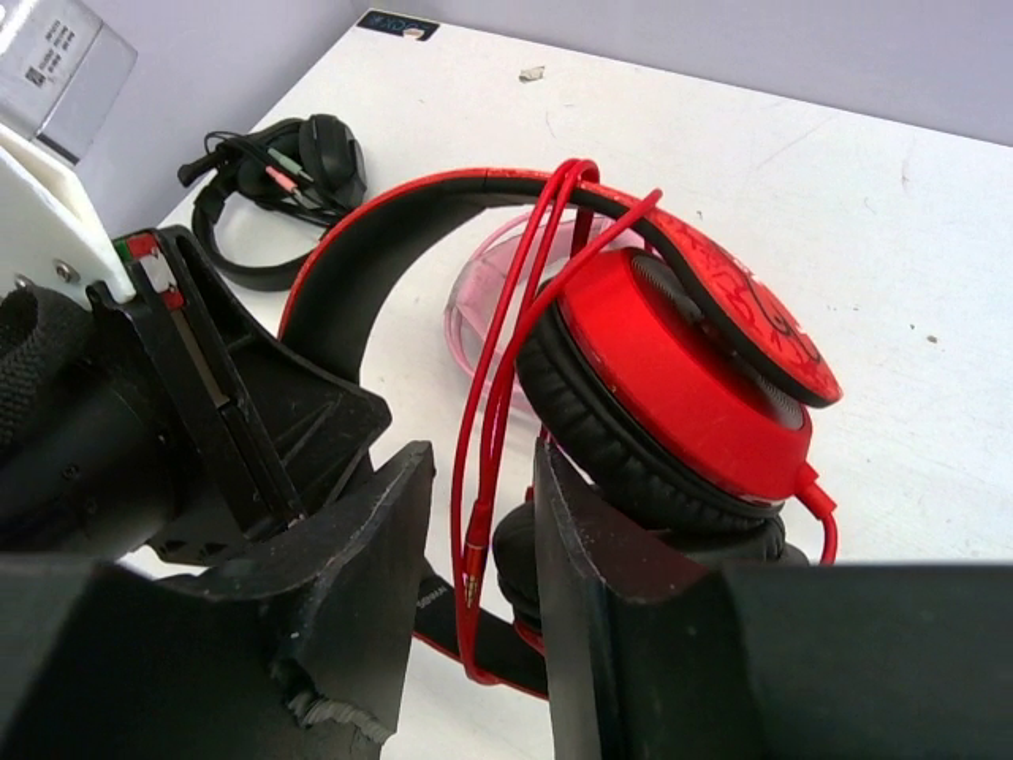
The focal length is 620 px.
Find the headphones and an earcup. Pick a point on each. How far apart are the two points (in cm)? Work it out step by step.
Headphones: at (296, 167), depth: about 56.1 cm
Earcup: at (641, 478), depth: about 14.6 cm
Difference in the image plane: about 31.6 cm
Depth difference = 56.1 - 14.6 = 41.5 cm
Distance = sqrt(difference in the image plane^2 + depth difference^2) = sqrt(31.6^2 + 41.5^2) = 52.2 cm
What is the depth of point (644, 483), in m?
0.15
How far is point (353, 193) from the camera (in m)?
0.58
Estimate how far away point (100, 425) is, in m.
0.15
